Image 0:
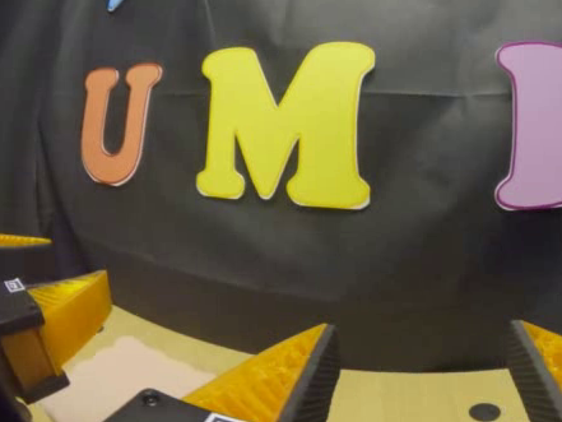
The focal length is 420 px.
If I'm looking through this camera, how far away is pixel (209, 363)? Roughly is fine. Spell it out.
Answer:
Eighty-six centimetres
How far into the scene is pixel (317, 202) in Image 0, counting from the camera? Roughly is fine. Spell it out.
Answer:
Seventy-four centimetres
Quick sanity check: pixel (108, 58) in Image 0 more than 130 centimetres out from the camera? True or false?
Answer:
False
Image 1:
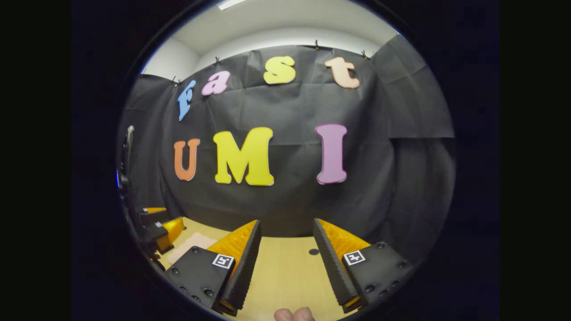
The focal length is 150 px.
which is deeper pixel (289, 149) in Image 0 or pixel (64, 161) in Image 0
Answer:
Pixel (64, 161) in Image 0
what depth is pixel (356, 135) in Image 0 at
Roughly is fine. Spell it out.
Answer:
Seventy centimetres
